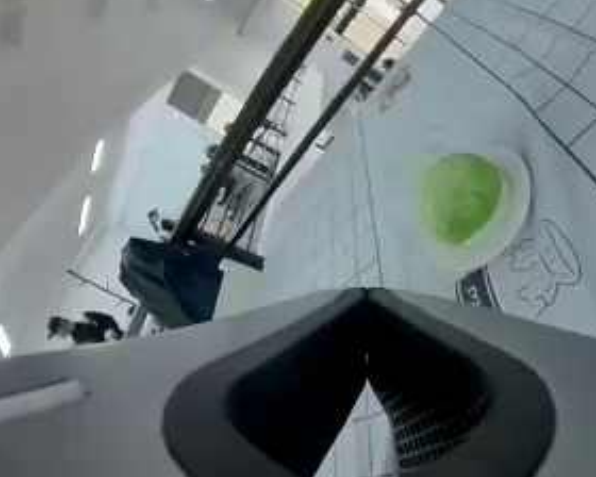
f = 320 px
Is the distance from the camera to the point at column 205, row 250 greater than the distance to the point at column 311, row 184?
Yes
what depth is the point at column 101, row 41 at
About 3.575 metres
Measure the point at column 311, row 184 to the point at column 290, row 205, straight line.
About 0.125 metres
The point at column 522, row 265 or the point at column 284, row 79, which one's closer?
The point at column 522, row 265
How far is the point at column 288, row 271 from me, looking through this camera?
About 0.799 metres
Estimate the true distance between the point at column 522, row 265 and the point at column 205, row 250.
About 1.217 metres
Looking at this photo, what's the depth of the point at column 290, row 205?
About 1.003 metres
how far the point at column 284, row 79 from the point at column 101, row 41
About 4.282 metres
